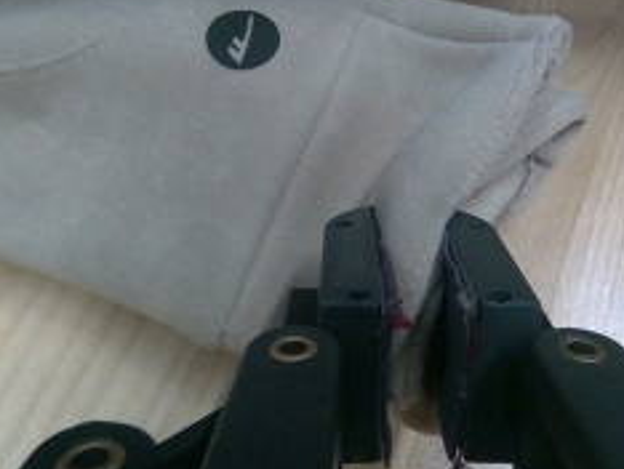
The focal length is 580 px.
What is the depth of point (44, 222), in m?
0.125
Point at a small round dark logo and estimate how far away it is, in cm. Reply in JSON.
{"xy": [241, 38], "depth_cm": 13.7}
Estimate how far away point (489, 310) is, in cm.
7.6
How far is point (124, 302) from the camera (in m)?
0.117
